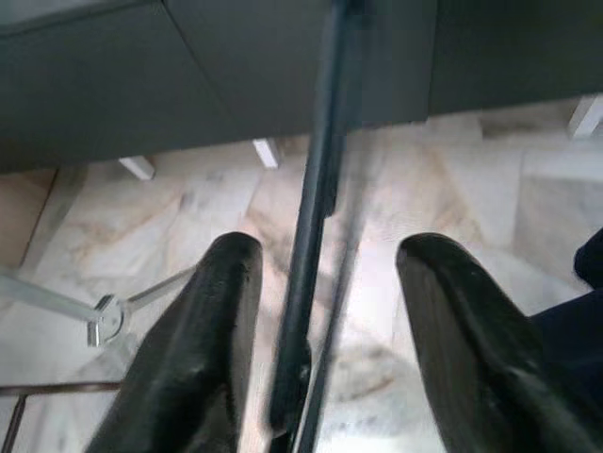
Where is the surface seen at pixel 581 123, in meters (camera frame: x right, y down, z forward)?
(0.612, -0.227, 0.849)

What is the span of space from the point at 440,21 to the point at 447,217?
1.467 ft

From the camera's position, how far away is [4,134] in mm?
832

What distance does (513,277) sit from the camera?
31.12 inches

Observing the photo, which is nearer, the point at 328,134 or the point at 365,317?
the point at 328,134

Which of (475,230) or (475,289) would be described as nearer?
(475,289)

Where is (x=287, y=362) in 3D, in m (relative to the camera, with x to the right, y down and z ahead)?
(-0.004, 0.031, 0.087)

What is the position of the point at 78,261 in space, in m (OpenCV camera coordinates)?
(-0.640, 0.103, 1.069)

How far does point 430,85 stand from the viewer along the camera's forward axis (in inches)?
25.08

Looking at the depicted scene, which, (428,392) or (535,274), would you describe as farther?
(535,274)

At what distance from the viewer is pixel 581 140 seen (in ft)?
2.851

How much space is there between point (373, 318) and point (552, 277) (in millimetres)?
371

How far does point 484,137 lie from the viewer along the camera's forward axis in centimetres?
92.4

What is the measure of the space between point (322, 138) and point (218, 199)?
970 mm

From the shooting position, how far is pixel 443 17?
1.735ft

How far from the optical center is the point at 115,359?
91.6cm

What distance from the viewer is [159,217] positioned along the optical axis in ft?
3.486

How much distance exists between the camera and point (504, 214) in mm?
843

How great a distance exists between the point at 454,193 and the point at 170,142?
25.60 inches

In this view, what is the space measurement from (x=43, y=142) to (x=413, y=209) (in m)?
0.849

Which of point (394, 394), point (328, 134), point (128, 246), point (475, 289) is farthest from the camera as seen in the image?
point (128, 246)

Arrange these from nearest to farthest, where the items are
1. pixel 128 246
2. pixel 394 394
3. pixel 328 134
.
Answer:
1. pixel 328 134
2. pixel 394 394
3. pixel 128 246

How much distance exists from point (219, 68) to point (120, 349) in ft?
2.307
